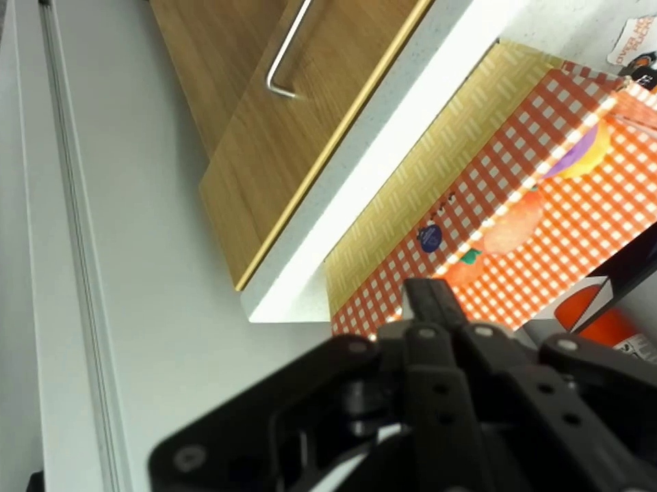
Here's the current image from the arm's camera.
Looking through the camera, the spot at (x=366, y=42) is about 366 mm away.
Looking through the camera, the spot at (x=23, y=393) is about 450 mm away.
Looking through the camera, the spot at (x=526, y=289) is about 450 mm away.
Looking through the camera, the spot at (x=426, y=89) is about 341 mm away.
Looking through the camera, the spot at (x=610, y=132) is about 397 mm away.
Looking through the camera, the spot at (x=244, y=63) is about 564 mm away.
